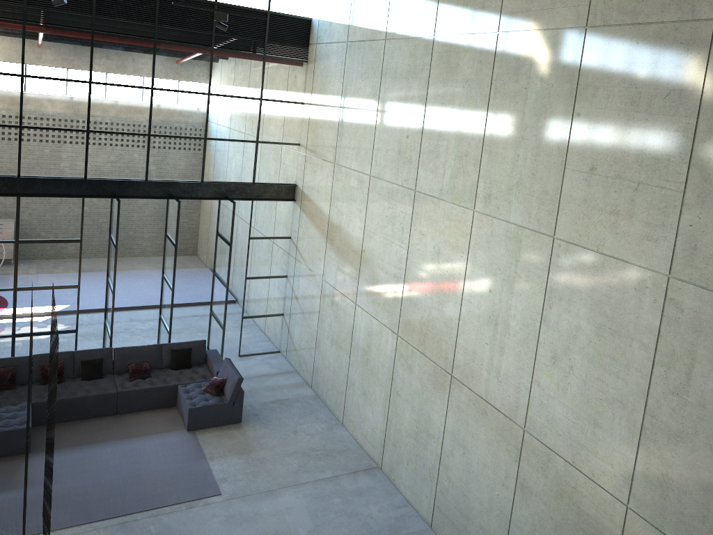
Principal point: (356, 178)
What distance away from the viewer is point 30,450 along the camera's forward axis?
926cm

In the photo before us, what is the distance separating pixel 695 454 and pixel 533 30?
4.60 metres

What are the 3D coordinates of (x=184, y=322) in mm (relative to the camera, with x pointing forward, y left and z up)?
(14886, 4199, -3506)

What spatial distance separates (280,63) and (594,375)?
8763 millimetres

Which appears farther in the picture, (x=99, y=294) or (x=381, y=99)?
(x=99, y=294)

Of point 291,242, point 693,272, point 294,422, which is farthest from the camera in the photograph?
point 291,242

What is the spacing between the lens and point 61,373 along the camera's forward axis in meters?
10.6

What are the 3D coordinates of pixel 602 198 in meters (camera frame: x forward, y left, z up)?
(6.21, -2.50, -0.20)

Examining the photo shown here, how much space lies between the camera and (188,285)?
17.3 meters

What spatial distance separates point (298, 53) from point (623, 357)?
9.00 m

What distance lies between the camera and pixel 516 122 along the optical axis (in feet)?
24.1

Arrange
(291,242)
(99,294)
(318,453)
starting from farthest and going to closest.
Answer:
(99,294) → (291,242) → (318,453)

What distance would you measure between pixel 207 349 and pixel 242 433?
3.44 m

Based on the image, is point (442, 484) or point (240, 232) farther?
point (240, 232)

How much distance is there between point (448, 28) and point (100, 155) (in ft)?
22.5

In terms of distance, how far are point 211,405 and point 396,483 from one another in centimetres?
335

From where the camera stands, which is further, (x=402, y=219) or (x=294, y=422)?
(x=294, y=422)

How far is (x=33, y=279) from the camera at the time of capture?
440 inches

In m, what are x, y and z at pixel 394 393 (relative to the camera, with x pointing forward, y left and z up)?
(9.52, -0.59, -3.36)

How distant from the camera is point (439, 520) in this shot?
8.41 metres

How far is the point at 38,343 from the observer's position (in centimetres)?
1139

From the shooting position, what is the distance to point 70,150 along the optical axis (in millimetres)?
11101

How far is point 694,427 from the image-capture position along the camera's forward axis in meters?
5.29
